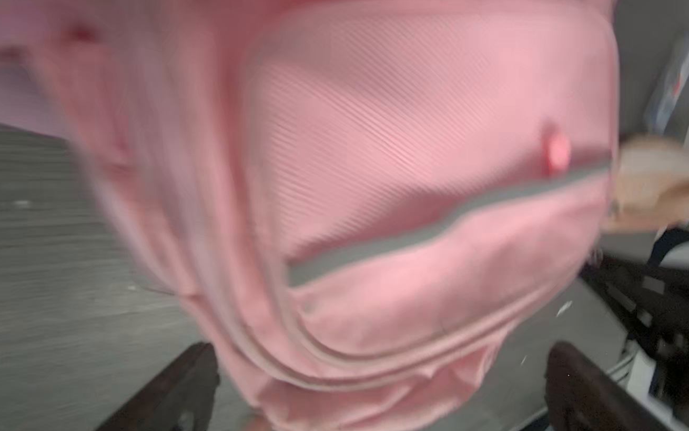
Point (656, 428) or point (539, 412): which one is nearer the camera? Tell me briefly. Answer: Of point (656, 428) and point (539, 412), nearest the camera position is point (656, 428).
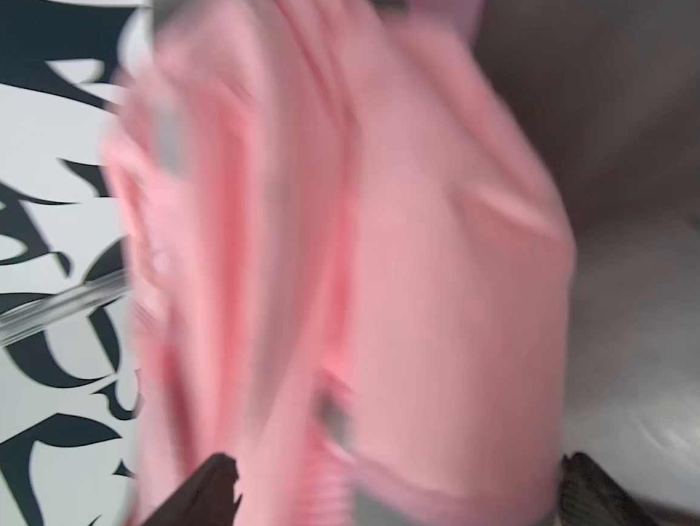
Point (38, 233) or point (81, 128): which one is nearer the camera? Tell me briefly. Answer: Of point (38, 233) and point (81, 128), nearest the camera position is point (81, 128).
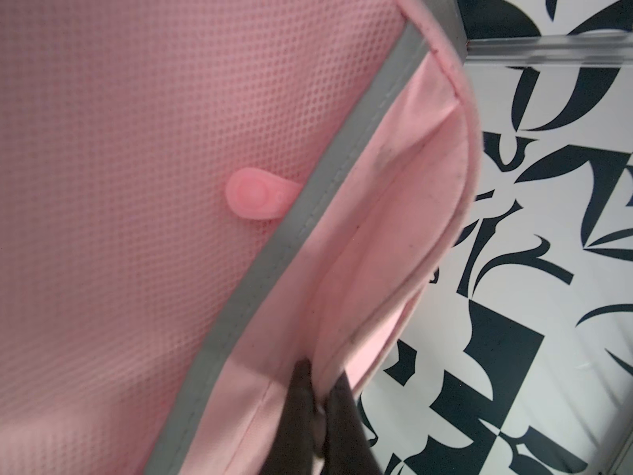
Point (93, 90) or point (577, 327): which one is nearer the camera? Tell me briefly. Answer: Of point (93, 90) and point (577, 327), nearest the camera position is point (93, 90).
